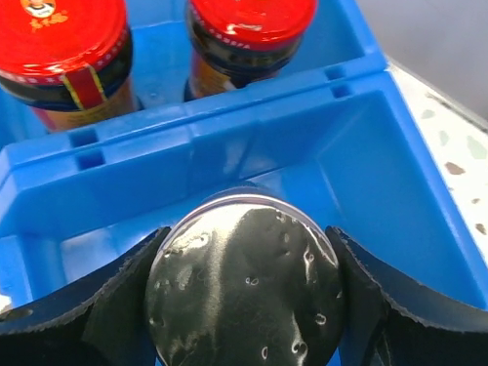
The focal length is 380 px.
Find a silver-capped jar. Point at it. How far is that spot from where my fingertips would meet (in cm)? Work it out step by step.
Where the fingertips would meet: at (251, 232), depth: about 14.8 cm
Silver-capped jar: at (242, 313), depth: about 10.6 cm
Forward = object depth - fingertip depth = 10.6 - 14.8 = -4.2 cm
Right of the fingertips: about 0.0 cm
Down from the fingertips: about 1.6 cm
Total distance = sqrt(forward^2 + right^2 + down^2) = sqrt((-4.2)^2 + 0.0^2 + 1.6^2) = 4.5 cm
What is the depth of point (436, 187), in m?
0.210
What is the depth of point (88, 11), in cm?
16.3
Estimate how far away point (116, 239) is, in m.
0.265
